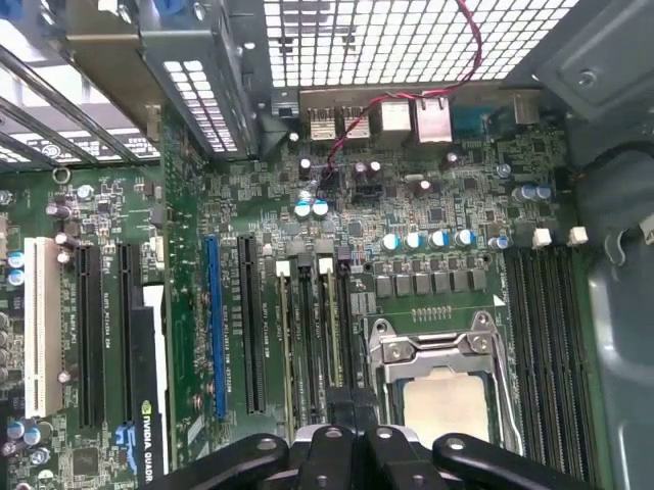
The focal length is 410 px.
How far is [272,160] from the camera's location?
22.2cm

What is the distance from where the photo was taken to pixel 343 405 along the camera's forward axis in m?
0.149

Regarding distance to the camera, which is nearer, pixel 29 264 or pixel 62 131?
pixel 62 131

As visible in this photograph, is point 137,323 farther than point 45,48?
Yes

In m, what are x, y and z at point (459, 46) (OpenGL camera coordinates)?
(0.054, 0.083, -0.162)

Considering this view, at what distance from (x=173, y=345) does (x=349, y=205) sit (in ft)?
0.390

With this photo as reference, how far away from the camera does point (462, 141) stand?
0.230 m

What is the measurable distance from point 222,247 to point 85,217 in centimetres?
7.4

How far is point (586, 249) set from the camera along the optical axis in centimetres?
22.7

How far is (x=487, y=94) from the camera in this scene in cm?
20.5

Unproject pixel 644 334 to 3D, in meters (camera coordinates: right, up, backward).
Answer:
(0.157, -0.041, -0.196)

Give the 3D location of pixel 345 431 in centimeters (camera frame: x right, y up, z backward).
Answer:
(0.6, -5.4, -12.0)

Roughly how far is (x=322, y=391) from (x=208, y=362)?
6.0cm

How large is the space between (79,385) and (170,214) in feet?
0.368

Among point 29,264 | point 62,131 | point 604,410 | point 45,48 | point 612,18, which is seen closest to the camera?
point 45,48

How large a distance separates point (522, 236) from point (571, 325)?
57mm

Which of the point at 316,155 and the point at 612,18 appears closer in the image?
the point at 612,18

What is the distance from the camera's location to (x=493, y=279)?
22.2cm

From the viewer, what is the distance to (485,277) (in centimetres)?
22.1

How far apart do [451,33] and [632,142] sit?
107 millimetres

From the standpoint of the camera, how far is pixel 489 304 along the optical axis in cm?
22.1

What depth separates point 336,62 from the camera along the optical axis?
6.65 inches

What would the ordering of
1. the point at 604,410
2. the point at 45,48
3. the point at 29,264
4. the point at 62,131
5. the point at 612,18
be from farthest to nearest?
the point at 604,410, the point at 29,264, the point at 62,131, the point at 612,18, the point at 45,48
